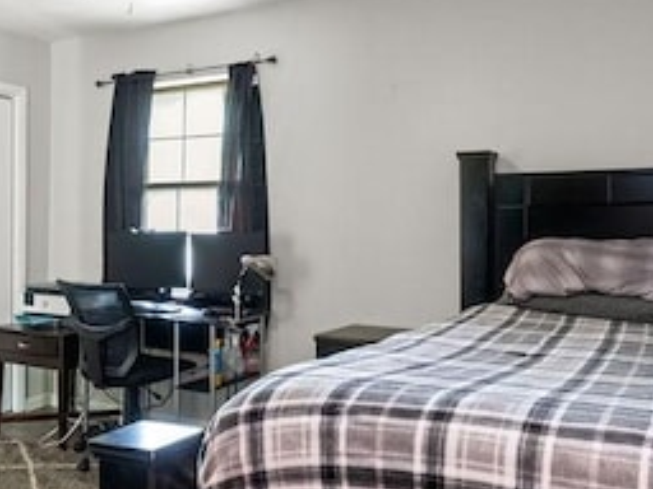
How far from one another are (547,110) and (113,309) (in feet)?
7.22

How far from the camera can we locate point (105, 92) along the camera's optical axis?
4667 millimetres

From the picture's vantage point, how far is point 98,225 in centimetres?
469

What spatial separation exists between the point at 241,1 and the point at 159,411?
7.91 feet

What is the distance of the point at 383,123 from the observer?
12.4ft

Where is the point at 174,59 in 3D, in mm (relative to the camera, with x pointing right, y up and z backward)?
(-905, 1095, -4412)

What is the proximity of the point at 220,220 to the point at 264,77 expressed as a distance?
819mm

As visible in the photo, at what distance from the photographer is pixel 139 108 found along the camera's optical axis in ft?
14.5

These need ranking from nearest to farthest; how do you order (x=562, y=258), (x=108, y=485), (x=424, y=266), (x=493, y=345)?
(x=108, y=485)
(x=493, y=345)
(x=562, y=258)
(x=424, y=266)

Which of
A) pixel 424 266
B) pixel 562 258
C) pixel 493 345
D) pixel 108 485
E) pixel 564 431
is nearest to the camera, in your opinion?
pixel 564 431

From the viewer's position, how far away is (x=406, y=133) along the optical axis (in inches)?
147

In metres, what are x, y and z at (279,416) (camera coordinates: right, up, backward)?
(-0.09, -0.32, -1.40)

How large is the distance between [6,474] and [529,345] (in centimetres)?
257

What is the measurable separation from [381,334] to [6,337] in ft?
6.95

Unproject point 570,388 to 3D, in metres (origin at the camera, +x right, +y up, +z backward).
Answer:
(0.48, -0.29, -1.53)

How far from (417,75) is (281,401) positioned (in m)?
2.61

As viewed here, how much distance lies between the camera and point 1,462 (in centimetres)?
364

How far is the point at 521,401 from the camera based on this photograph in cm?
134

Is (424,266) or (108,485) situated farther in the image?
(424,266)

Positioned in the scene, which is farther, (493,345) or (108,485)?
(493,345)

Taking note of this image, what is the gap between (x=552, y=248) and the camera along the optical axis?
2992mm

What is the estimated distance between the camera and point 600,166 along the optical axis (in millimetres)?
3303
